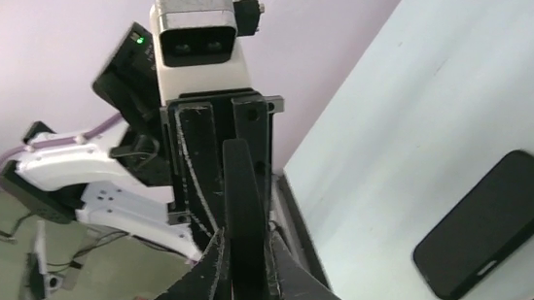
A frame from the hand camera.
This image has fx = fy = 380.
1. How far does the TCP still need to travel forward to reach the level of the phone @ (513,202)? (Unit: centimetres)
12.2 cm
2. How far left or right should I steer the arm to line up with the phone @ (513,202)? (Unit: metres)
Right 0.232 m
